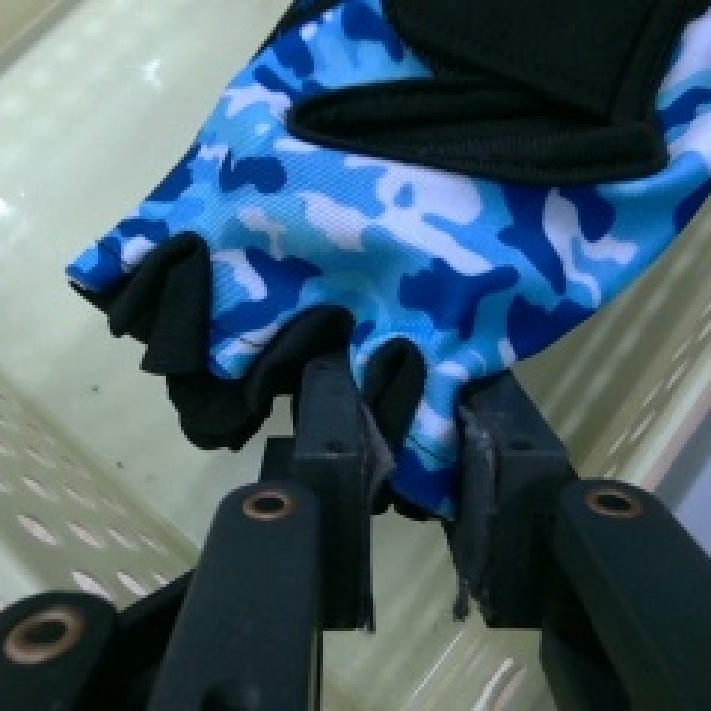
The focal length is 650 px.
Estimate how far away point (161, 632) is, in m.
0.065
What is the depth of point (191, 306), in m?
0.089
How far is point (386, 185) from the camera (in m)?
0.085
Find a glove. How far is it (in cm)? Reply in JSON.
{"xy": [457, 158], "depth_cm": 8.5}
